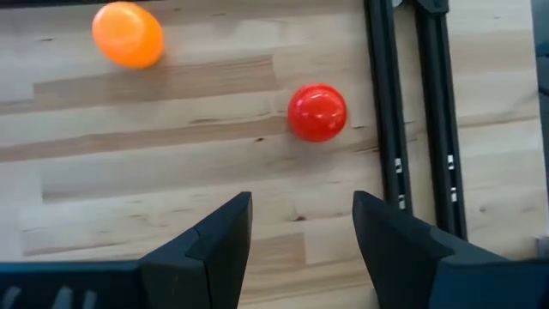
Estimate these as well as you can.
(1) Can I get the width of the red ball?
Solution: 0.05 m
(2) Checking: how far is the red ball from my camera right now?
Solution: 0.25 m
